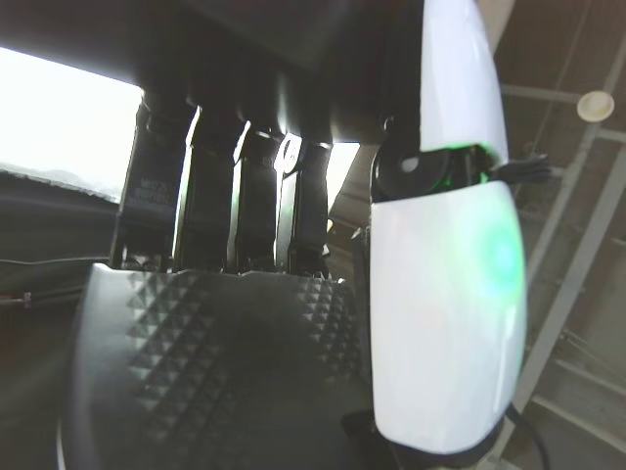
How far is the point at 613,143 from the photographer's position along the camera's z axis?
5.640ft

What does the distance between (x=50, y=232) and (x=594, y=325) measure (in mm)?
2554

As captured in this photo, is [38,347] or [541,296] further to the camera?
[541,296]

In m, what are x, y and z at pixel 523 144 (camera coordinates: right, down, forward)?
(1.331, -0.752, 2.133)

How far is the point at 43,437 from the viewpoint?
0.373 metres

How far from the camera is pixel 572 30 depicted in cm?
206.7

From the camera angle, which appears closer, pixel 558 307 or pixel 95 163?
pixel 95 163

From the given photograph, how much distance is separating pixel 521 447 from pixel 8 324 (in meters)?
2.695

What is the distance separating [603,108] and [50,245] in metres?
2.235

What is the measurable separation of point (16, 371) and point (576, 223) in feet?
7.971

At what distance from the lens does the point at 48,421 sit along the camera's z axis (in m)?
0.386

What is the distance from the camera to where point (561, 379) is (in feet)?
6.585

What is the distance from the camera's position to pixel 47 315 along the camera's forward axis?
478 mm

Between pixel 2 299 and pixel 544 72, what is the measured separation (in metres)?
2.877

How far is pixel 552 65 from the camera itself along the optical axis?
6.926ft

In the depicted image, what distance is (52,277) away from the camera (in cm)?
49.1

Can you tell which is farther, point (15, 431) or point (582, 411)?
point (582, 411)

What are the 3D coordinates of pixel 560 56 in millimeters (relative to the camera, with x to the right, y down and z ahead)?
(1576, -1334, 2088)

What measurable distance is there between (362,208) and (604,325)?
1.650 m

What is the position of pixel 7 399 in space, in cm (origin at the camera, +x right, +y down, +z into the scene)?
(-37.8, 17.0, 37.3)

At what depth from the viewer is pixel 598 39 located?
198.9 cm
